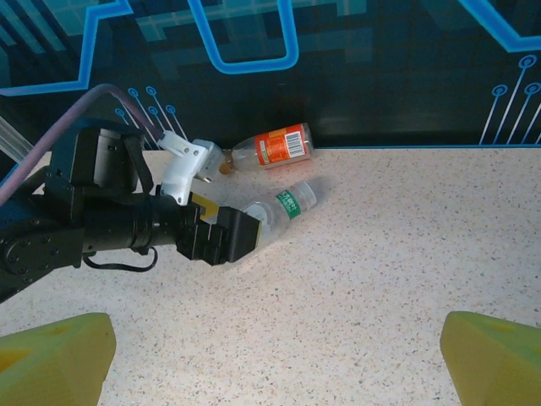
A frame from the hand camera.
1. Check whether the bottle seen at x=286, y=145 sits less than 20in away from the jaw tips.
Yes.
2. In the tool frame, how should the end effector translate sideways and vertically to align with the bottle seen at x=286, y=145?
Right by 0.7in; down by 2.7in.
